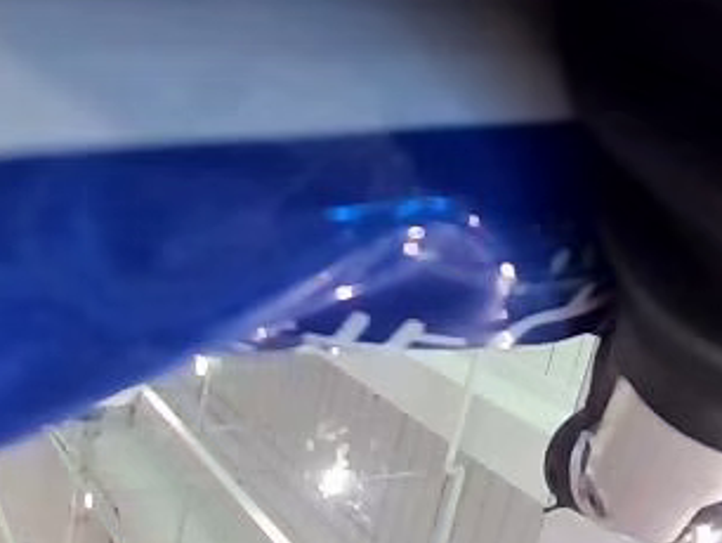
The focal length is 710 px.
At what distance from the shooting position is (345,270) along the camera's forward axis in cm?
7.8

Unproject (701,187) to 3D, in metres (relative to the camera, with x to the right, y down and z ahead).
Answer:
(0.029, -0.007, 0.058)

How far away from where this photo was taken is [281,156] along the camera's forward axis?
71 millimetres

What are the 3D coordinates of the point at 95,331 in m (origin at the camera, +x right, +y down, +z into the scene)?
(-0.022, 0.005, 0.065)

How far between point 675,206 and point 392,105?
0.027 meters

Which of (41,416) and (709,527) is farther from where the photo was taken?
(709,527)

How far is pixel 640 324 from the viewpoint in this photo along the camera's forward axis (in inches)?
2.94

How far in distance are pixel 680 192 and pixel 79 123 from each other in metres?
0.050

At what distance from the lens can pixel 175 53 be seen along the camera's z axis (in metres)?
0.064

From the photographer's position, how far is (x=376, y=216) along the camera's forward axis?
7.6cm

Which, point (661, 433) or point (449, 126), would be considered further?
point (661, 433)

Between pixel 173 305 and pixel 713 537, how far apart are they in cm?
13.5

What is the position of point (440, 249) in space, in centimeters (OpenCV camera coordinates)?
(0.8, -0.2, 6.7)

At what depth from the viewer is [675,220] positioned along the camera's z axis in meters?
0.063

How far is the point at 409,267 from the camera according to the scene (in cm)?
6.9

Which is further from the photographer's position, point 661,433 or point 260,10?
point 661,433

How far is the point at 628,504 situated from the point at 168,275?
0.107m

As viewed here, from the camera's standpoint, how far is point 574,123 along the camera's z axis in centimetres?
6.7

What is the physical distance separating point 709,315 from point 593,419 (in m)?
0.071

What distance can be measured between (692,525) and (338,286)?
0.104m

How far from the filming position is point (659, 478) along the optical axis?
0.119 meters
